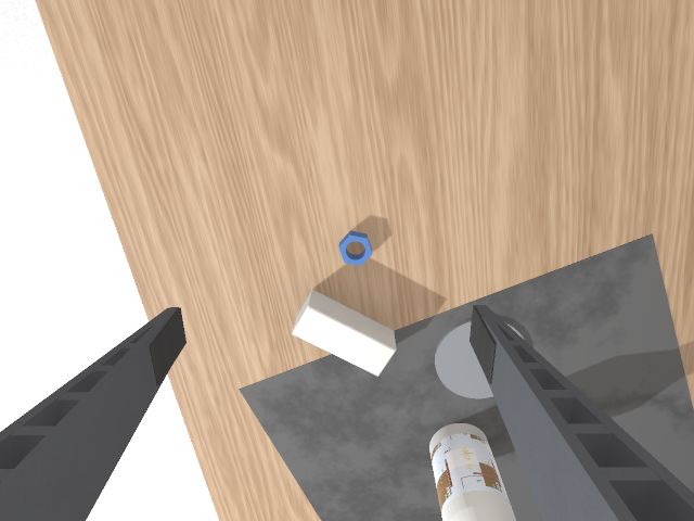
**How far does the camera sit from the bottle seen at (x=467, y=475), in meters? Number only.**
0.400

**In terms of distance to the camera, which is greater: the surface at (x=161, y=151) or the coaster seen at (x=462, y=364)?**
coaster seen at (x=462, y=364)

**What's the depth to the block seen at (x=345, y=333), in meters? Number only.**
0.390

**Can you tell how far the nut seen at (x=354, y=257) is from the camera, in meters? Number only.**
0.395

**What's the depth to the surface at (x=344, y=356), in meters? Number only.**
0.398

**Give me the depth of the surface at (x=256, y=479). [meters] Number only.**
0.499

